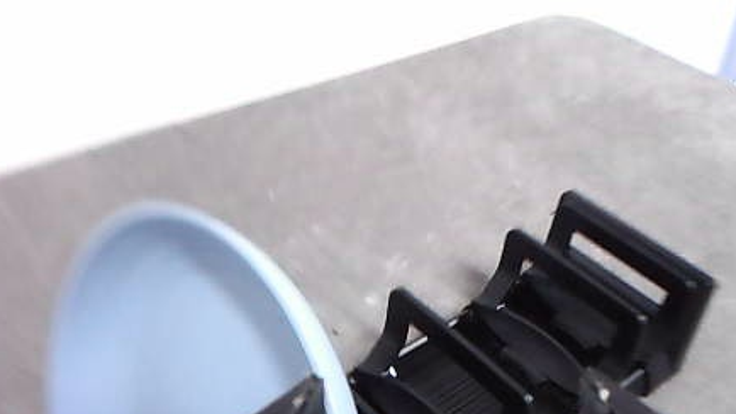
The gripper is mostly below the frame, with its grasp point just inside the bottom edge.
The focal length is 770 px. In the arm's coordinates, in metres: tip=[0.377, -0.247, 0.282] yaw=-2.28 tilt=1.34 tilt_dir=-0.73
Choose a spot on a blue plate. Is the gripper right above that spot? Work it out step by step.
Blue plate: pixel (170, 345)
Spot straight below the gripper: below the picture
Gap right in the picture ≈ -0.106 m
Gap up in the picture ≈ 0.146 m
Picture right, in the arm's axes = (cos(yaw), sin(yaw)) = (cos(-2.28), sin(-2.28)) = (-0.651, -0.759)
Picture up, in the arm's axes = (-sin(yaw), cos(yaw)) = (0.759, -0.651)
Move = gap right × picture right + gap up × picture up = -0.106 × (-0.651, -0.759) + 0.146 × (0.759, -0.651) = (0.180, -0.015) m
Goal = tip + move = (0.377, -0.247) + (0.180, -0.015) = (0.557, -0.262) m
Distance to move = √(0.180² + (-0.015)²) = 0.181 m
Lined up (within 0.02 m)? 0.181 ≥ 0.02, so no
